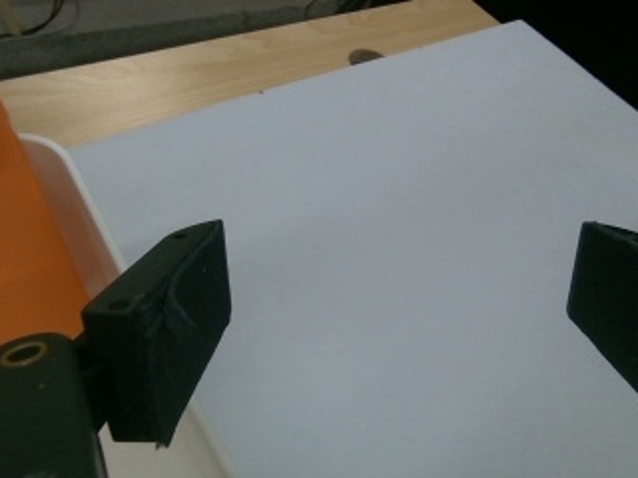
farther target (the spot at pixel <174, 84>, the spot at pixel <369, 285>): spot at pixel <174, 84>
farther target (the spot at pixel <491, 224>, the spot at pixel <509, 411>): spot at pixel <491, 224>
farther target (the spot at pixel <310, 136>, the spot at pixel <318, 429>): spot at pixel <310, 136>
the spot at pixel <248, 216> z-depth (m): 0.295
the spot at pixel <310, 136> ↔ the spot at pixel <369, 285> distance (m): 0.137
the spot at pixel <248, 216> ↔ the spot at pixel <318, 429> distance (m): 0.142
